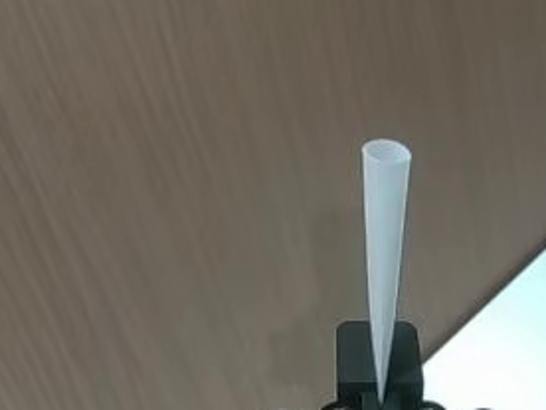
Depth to the spot at pixel (103, 94), please.
(A) 35.9 cm (B) 112.9 cm (C) 63.7 cm (D) 20.2 cm
Answer: A
is the camera less than 20 cm away from the spot at pixel (179, 284)
(A) Yes (B) No
Answer: B
What depth would a depth sensor at the camera report for the spot at pixel (501, 383)?
(A) 35.7 cm (B) 54.4 cm
Answer: B
Please report the distance between the lens and the spot at pixel (481, 238).
(A) 27.5 cm (B) 12.6 cm (C) 59.8 cm
Answer: C
